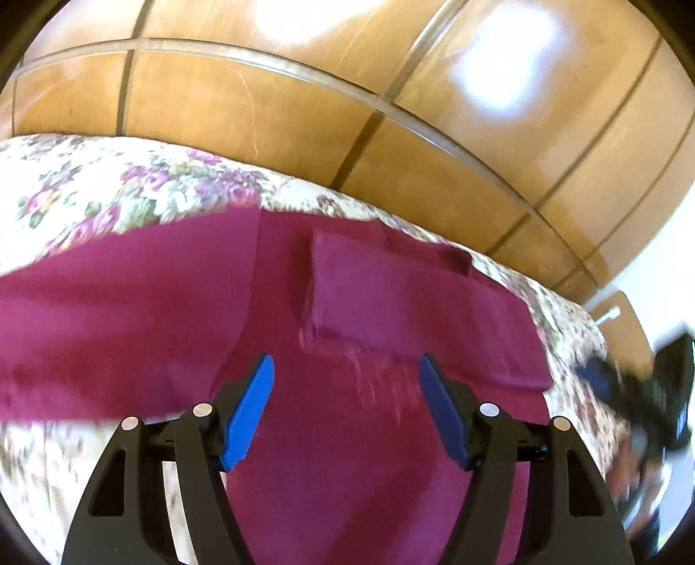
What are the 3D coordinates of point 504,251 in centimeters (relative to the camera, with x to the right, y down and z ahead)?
(33.4, -8.0, 49.3)

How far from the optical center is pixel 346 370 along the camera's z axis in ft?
0.600

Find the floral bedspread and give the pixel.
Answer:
(108, 191)

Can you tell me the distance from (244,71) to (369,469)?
0.399m

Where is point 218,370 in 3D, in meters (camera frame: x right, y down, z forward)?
(-0.079, 0.050, 0.145)

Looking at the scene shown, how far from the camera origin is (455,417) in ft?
0.235

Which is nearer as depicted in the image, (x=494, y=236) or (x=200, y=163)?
(x=200, y=163)

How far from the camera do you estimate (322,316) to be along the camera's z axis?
0.196m

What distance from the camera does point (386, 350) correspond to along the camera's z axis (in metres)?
0.206

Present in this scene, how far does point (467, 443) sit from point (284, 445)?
0.111 meters

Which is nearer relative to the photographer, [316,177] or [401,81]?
[401,81]

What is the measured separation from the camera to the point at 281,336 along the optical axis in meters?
0.179

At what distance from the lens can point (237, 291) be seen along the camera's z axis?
0.183m

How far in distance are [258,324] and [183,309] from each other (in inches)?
2.14

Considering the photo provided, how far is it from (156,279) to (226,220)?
83 mm

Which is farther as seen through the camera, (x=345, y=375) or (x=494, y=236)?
(x=494, y=236)

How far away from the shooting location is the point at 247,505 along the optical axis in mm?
102

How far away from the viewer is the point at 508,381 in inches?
9.56
